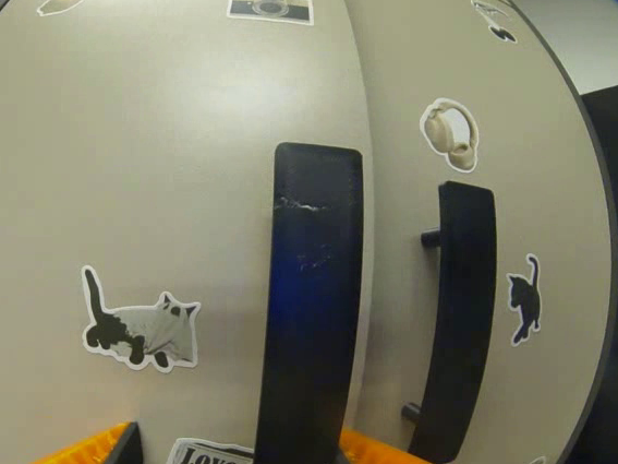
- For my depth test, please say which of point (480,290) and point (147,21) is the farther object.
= point (147,21)
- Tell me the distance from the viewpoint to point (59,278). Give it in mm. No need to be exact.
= 119
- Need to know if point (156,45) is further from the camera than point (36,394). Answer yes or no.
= Yes
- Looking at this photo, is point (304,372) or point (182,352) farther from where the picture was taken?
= point (182,352)
